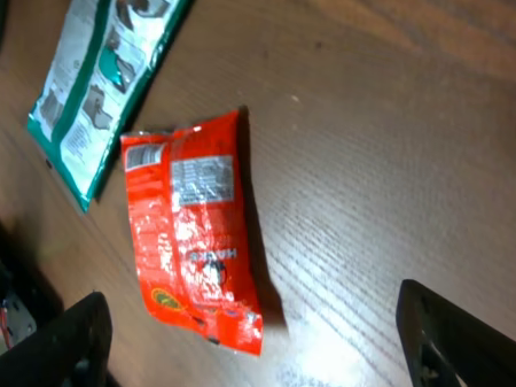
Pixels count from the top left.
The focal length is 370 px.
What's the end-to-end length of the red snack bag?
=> 15.7 cm.
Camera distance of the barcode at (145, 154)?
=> 27.9 cm.
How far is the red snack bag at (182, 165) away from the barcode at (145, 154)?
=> 3.9 cm.
